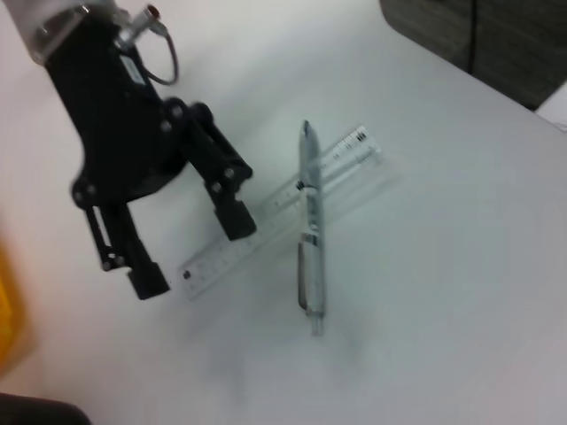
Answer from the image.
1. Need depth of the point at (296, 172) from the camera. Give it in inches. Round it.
15
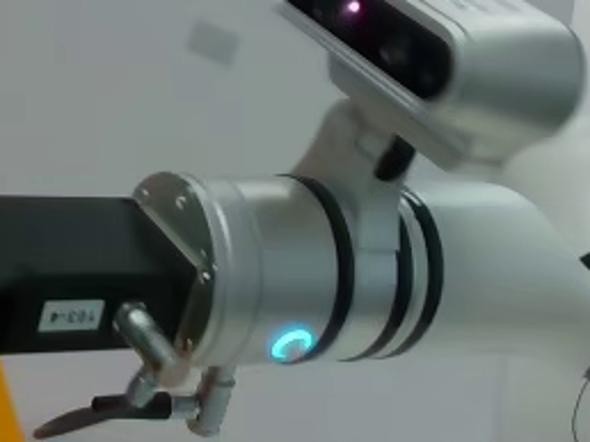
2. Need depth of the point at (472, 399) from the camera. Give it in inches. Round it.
33
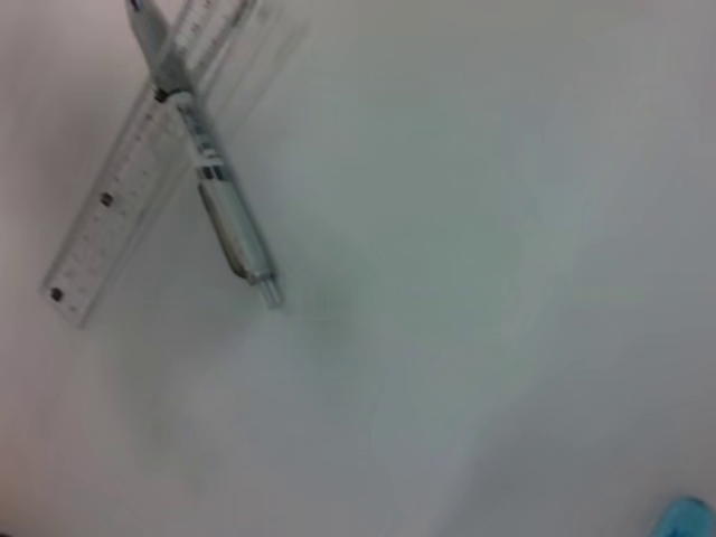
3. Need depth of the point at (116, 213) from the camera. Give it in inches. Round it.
12
